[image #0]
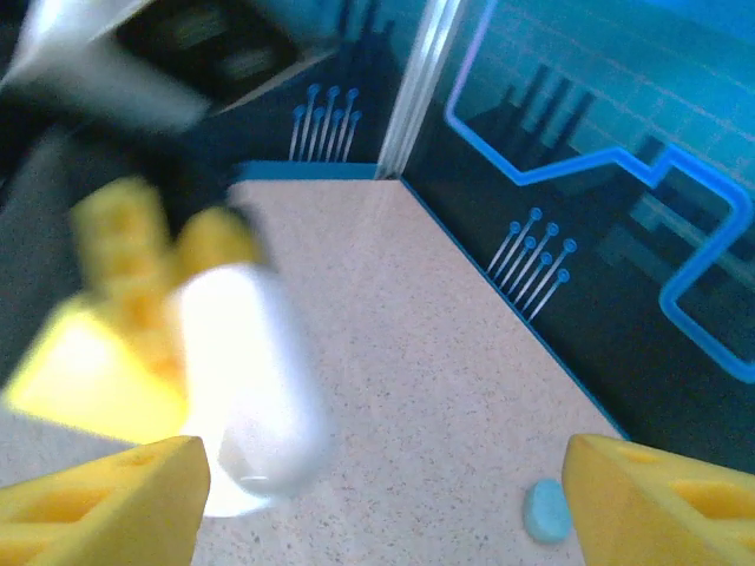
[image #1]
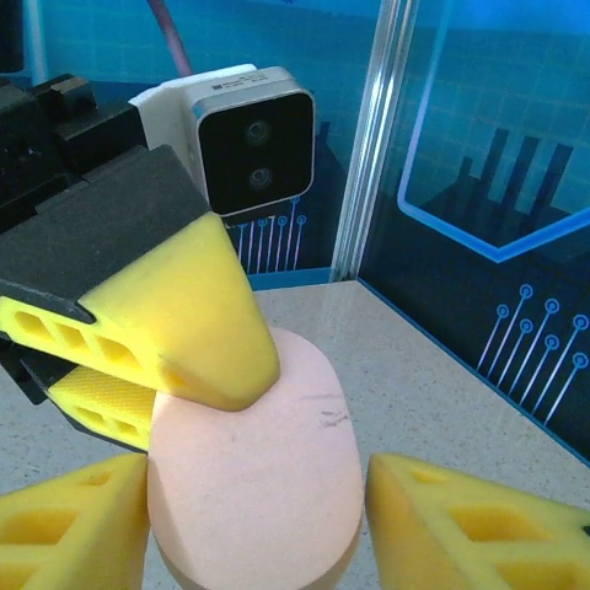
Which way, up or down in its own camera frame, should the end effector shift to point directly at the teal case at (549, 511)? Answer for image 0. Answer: down
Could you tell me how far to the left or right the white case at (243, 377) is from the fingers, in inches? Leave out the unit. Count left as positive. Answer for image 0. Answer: 1.3
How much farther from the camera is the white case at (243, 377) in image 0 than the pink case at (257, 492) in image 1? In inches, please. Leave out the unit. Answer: 0.9
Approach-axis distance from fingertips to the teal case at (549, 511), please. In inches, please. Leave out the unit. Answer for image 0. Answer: 9.1
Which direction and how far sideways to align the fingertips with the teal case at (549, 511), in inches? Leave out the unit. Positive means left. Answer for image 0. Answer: -6.3
